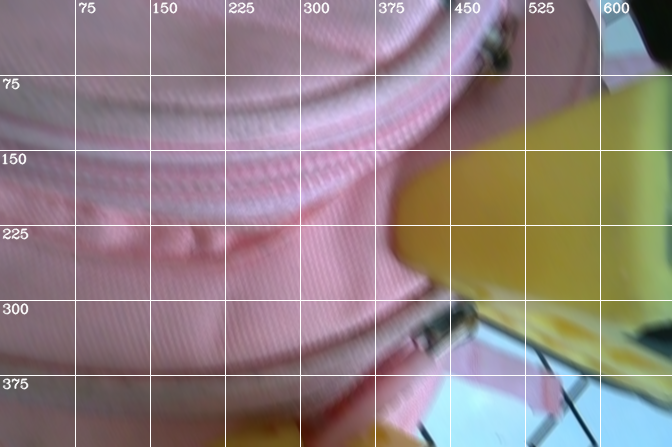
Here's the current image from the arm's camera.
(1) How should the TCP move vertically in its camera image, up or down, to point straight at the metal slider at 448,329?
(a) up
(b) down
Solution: a
